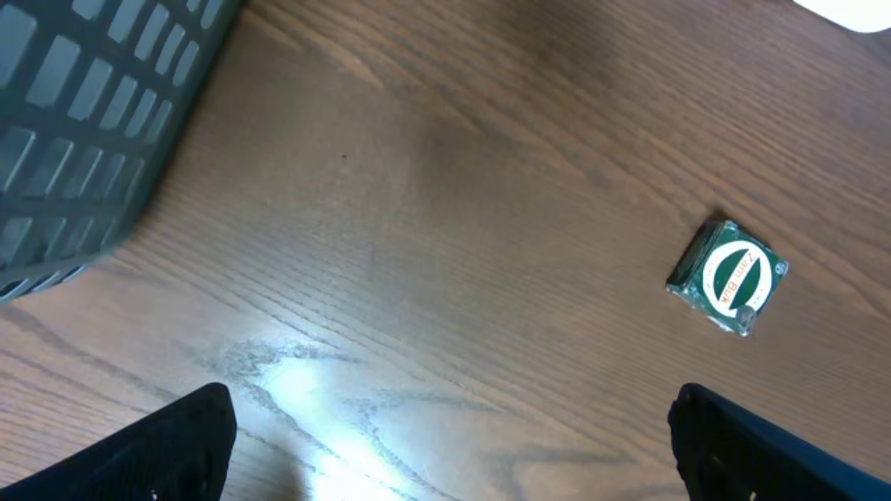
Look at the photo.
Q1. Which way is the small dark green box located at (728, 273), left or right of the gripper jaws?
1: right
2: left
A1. 1

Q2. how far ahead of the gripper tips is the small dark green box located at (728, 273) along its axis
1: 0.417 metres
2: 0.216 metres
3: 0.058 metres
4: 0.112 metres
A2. 2

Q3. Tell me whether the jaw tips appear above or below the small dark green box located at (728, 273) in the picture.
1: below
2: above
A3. 1

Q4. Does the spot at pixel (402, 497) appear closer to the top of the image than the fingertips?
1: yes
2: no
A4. 2

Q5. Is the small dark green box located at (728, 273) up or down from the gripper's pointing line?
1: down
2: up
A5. 1

